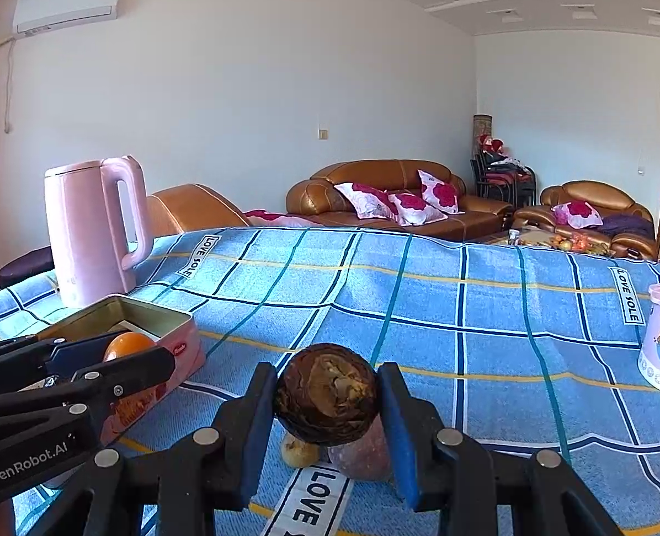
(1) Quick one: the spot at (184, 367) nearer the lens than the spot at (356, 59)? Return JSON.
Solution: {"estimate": true}
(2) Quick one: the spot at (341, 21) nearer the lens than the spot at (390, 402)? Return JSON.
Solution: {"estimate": false}
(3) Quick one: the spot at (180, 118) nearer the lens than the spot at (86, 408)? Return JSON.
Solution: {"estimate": false}
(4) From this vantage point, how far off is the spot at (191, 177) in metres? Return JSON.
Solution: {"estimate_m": 2.24}
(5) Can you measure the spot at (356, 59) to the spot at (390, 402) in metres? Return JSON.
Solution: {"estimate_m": 3.37}
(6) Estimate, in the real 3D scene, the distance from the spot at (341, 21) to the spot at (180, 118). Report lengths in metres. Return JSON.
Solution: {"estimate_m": 1.80}
